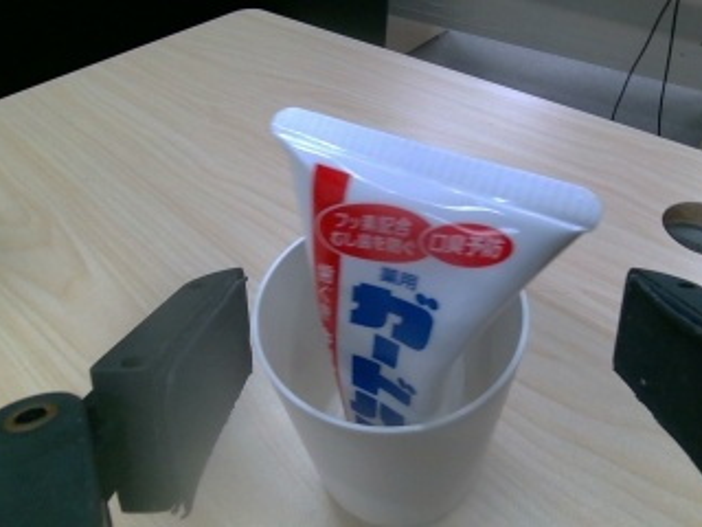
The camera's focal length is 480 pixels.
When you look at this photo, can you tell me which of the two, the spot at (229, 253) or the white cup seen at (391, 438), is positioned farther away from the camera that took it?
spot at (229, 253)
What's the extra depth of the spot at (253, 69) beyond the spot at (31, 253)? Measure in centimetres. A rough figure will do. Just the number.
16
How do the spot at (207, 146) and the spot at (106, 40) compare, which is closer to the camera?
spot at (207, 146)
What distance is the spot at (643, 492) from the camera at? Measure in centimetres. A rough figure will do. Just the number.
18
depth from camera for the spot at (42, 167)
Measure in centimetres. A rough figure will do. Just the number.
38
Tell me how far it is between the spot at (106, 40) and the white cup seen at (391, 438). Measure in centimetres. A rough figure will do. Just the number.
103
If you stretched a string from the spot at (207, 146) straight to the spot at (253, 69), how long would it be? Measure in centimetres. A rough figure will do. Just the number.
13
